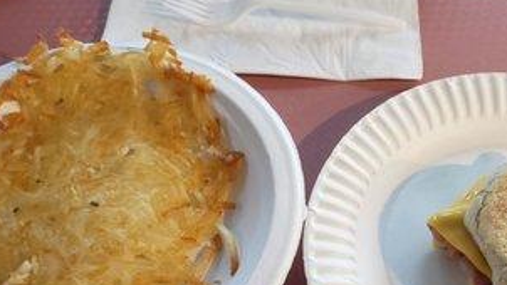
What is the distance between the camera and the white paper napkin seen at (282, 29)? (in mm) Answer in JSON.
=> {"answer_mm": 645}
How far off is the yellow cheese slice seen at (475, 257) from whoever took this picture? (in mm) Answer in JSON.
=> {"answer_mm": 513}
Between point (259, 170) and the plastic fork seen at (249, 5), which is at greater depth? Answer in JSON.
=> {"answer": "plastic fork seen at (249, 5)"}
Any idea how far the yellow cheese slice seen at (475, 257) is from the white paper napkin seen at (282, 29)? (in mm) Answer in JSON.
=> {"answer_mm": 202}
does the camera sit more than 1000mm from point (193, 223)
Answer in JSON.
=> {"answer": false}
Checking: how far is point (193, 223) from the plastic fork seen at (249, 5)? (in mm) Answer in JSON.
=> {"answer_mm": 164}
